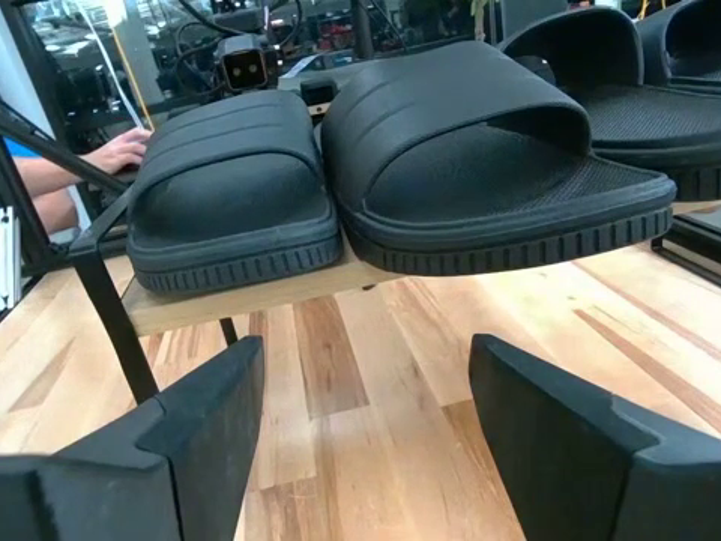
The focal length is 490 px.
Camera-to-point at <305, 289> range? Use a full sentence. Answer: The image puts the point at <305, 289> at a depth of 20.3 centimetres.
Quick one: the point at <78, 350> nearer the lens than the point at <416, 179>? (Y/N) Answer: N
Camera-wise, the point at <374, 414> or the point at <205, 286>, which is closer? Use a full sentence. Answer: Measured from the camera, the closer of the point at <374, 414> and the point at <205, 286> is the point at <205, 286>.
The point at <242, 456> closer than 4 centimetres to the lens? (Y/N) Answer: N
So how far is the point at <242, 456> from the point at <368, 516>? Use a full sentence. Answer: The direct distance between the point at <242, 456> and the point at <368, 516> works out to 20.1 centimetres.
dist the point at <305, 289> to the point at <205, 286>? Use a full sentence. Answer: The actual distance between the point at <305, 289> and the point at <205, 286> is close to 4.1 centimetres.
